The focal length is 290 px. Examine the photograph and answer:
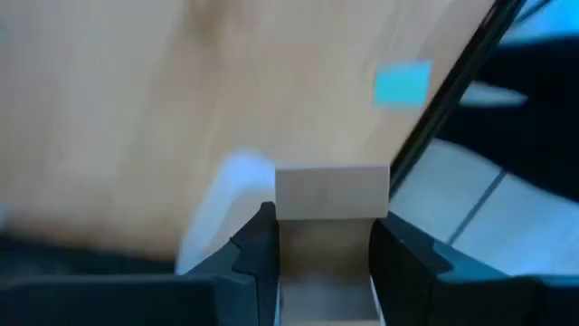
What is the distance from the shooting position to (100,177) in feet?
0.710

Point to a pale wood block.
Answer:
(330,192)

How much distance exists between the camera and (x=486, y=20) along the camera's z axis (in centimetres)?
27.3

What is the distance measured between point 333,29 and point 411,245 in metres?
0.200

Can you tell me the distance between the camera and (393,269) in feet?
0.245

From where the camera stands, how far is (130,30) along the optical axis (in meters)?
0.181

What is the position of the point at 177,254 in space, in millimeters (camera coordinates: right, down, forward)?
(-107, 83, 272)

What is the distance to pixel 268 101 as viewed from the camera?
0.774 feet

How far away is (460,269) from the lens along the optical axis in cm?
6.1

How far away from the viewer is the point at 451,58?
0.280 metres

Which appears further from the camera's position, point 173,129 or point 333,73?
point 333,73

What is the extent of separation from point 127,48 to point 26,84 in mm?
62

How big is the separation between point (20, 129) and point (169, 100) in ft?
0.302

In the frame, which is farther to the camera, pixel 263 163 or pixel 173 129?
pixel 263 163

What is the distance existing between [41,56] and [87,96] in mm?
30

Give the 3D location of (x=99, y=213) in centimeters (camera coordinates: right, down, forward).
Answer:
(-15.2, 3.7, 22.8)

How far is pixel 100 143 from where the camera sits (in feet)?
0.674

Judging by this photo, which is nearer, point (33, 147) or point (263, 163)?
point (33, 147)
